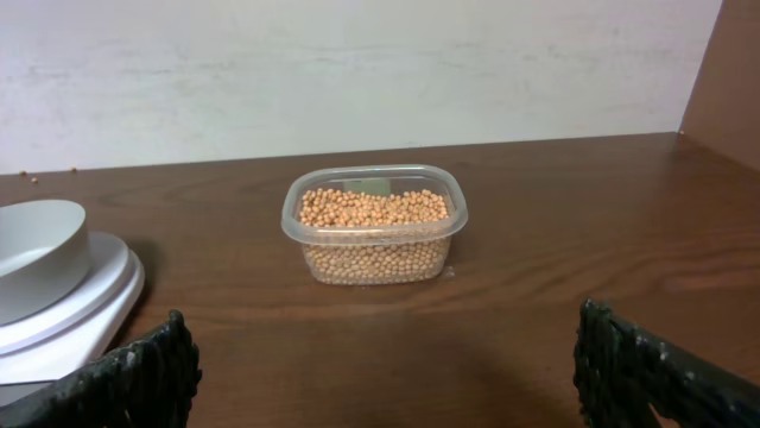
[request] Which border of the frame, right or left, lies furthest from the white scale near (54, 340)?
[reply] right
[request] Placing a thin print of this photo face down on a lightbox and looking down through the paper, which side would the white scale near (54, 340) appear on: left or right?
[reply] right
